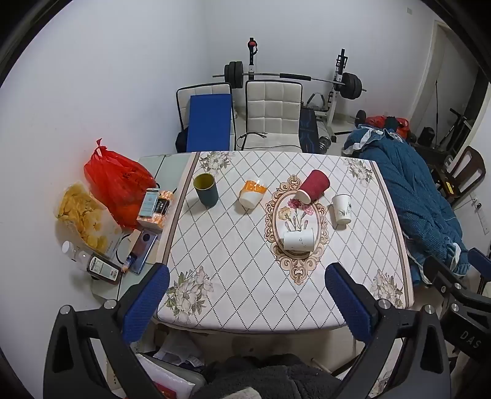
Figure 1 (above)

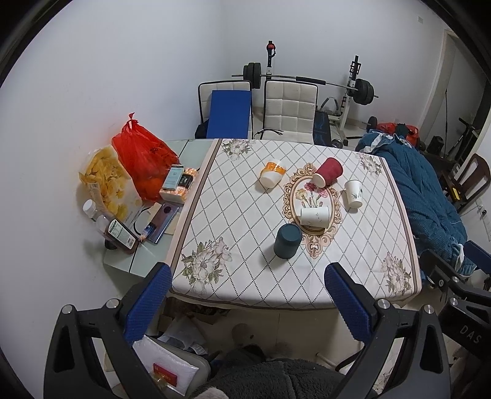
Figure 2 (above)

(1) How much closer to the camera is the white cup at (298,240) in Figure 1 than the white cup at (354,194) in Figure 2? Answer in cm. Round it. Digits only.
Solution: 8
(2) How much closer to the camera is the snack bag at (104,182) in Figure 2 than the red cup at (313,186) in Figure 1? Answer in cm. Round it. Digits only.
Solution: 15
